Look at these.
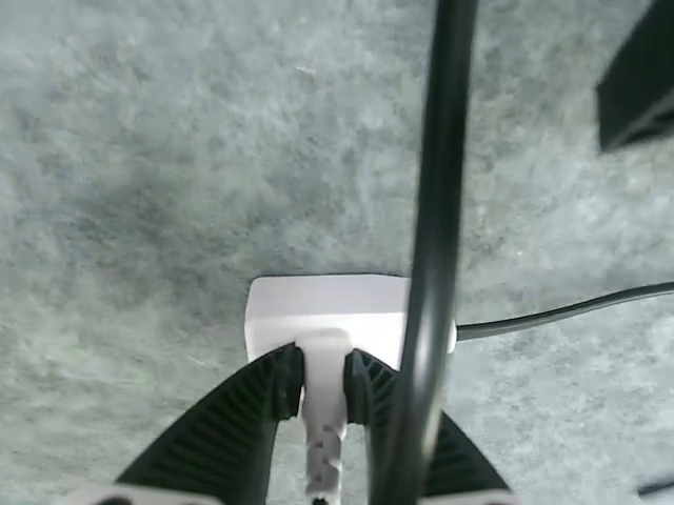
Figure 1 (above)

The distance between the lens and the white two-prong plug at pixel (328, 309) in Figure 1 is 11.1 cm.
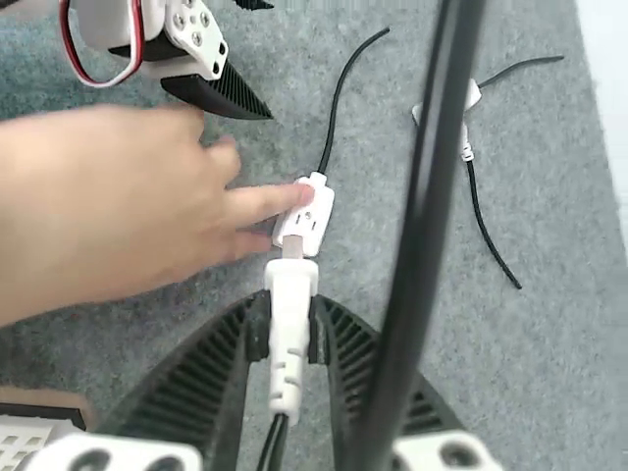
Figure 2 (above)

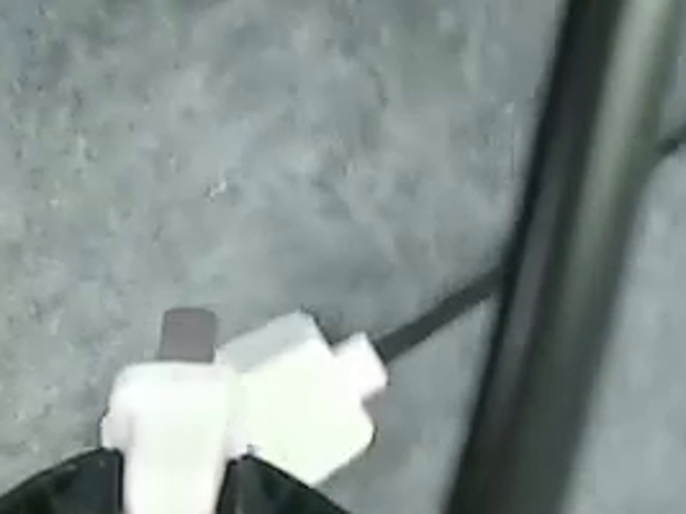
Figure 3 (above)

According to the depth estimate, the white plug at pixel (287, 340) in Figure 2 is 13.1 cm from the camera.
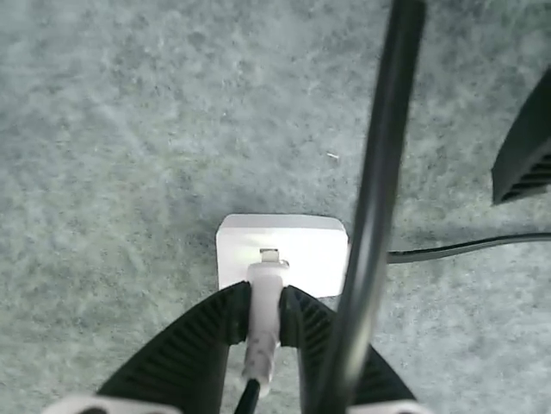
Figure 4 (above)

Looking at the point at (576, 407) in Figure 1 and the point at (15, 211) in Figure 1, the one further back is the point at (576, 407) in Figure 1.
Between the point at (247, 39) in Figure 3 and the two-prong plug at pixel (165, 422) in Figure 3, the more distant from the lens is the point at (247, 39) in Figure 3.
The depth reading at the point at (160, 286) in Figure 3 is 22.5 cm.
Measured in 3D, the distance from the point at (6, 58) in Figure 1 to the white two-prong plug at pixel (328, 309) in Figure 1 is 7.7 cm.
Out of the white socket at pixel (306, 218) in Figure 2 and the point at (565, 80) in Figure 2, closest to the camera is the white socket at pixel (306, 218) in Figure 2.
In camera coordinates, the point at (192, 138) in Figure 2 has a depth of 19.6 cm.
